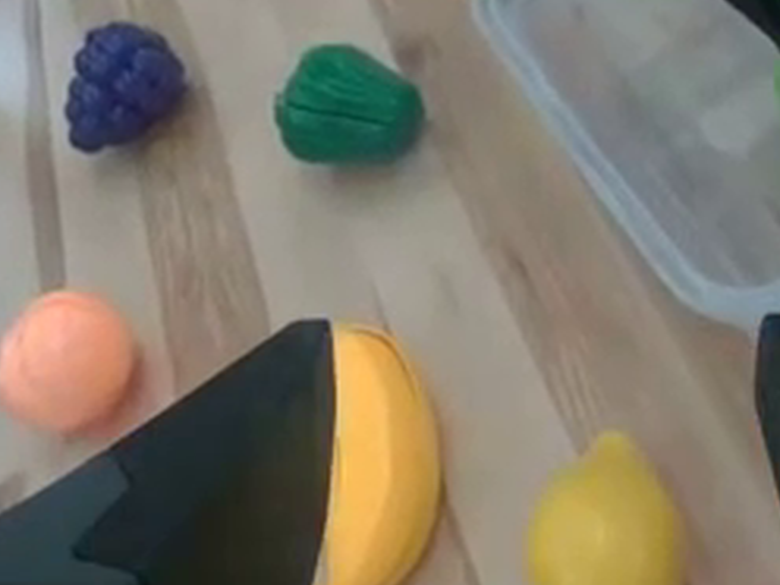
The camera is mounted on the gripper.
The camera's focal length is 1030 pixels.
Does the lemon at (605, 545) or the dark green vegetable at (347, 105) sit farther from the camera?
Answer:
dark green vegetable
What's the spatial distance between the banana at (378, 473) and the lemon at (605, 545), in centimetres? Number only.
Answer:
7.8
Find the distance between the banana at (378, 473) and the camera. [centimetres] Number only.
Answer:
31.0
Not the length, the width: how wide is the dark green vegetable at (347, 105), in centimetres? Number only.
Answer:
5.8
